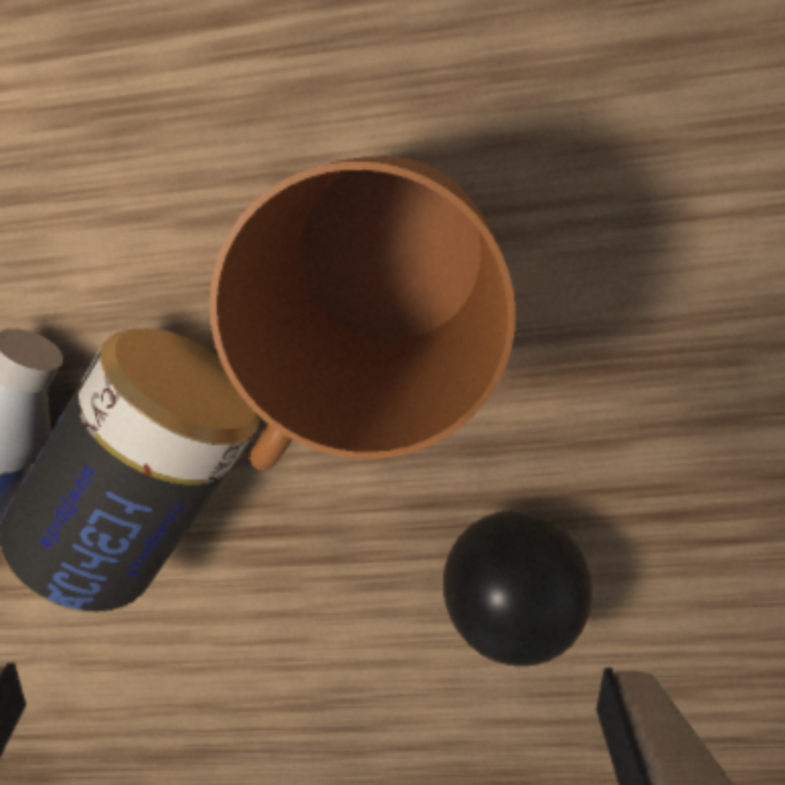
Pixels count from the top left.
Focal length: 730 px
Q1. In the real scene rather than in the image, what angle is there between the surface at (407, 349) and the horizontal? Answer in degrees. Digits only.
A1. 85

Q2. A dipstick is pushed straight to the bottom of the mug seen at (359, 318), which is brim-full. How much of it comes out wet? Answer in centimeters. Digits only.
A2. 10.5

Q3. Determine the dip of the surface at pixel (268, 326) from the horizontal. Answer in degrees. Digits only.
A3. 87

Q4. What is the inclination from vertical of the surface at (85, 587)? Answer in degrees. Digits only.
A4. 66

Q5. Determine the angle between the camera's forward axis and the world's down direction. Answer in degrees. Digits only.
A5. 22

